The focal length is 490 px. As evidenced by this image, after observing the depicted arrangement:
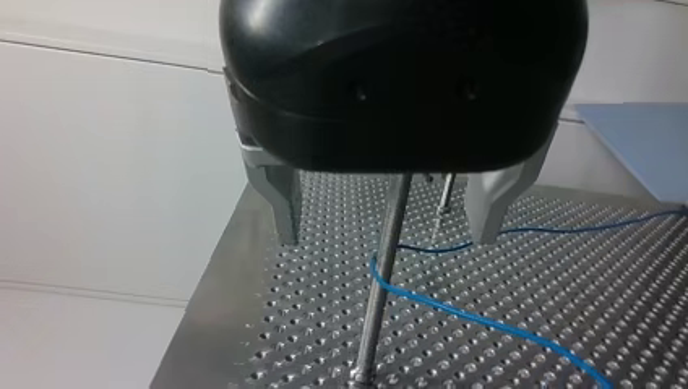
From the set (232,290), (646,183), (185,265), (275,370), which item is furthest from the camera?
(185,265)

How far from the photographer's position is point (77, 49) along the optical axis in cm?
110.8

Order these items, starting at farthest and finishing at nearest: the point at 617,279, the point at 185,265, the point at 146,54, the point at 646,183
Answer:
the point at 185,265 → the point at 146,54 → the point at 646,183 → the point at 617,279

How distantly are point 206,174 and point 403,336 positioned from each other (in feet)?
3.15

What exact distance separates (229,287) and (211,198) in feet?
2.95

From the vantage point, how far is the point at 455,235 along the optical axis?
1.857ft

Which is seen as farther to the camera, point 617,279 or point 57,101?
point 57,101

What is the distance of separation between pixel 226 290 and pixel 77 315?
1.12 metres

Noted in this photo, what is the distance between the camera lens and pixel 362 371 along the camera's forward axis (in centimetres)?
32.8

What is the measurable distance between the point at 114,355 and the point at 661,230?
1.17m

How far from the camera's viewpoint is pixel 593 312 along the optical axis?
1.502ft

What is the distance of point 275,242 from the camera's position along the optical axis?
1.596 feet

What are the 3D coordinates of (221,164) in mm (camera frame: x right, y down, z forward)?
(-318, -113, 1225)

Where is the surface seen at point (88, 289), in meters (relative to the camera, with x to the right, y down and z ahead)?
(-0.728, 0.222, 1.379)

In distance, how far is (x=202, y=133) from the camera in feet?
3.90

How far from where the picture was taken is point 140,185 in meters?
1.25

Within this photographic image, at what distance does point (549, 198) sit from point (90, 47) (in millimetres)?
1013

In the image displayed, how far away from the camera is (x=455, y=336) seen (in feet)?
1.29

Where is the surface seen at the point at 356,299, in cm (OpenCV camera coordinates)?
(0.6, 7.6, 41.9)

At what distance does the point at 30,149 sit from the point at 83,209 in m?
0.19

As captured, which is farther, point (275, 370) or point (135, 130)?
point (135, 130)

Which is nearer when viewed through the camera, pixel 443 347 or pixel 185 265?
pixel 443 347

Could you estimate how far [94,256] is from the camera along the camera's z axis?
52.60 inches
